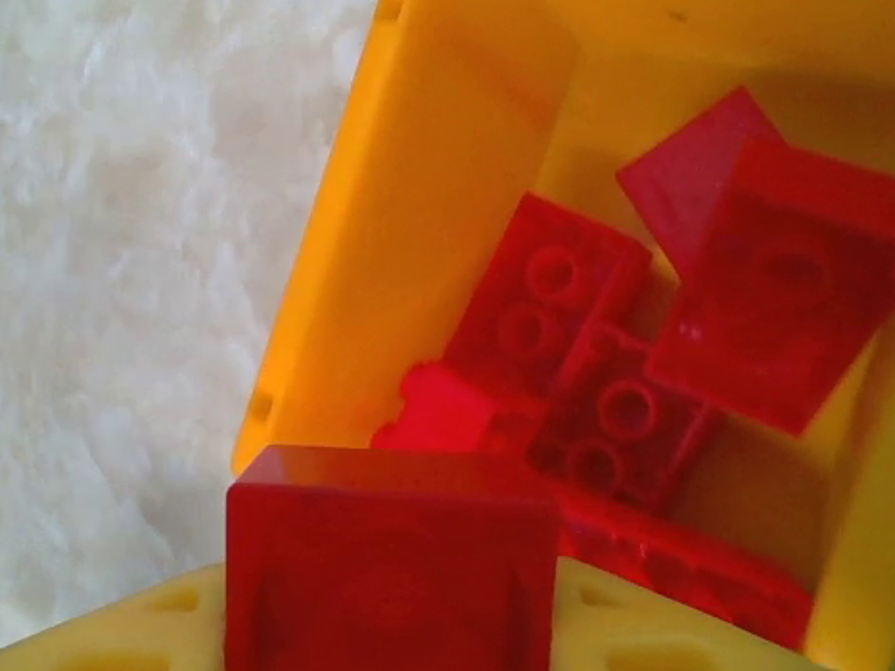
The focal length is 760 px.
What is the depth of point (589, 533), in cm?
15.3
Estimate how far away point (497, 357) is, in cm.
19.3
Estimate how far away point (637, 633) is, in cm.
7.1
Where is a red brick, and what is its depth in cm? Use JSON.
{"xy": [391, 599], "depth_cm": 7.1}
